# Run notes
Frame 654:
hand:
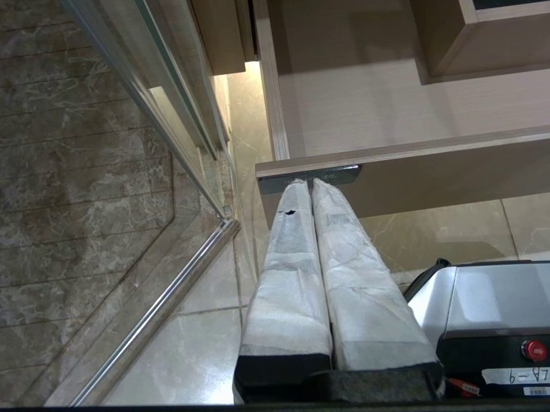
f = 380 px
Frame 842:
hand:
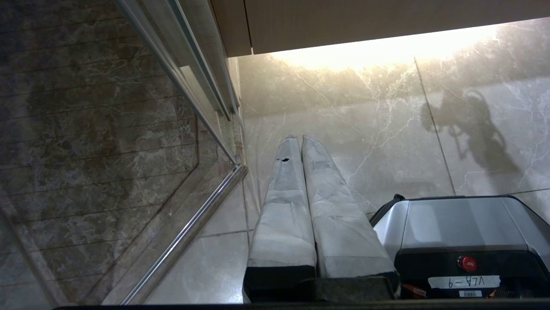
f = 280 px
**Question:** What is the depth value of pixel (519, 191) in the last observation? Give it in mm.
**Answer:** Approx. 279 mm.

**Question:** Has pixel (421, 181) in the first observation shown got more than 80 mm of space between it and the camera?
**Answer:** Yes.

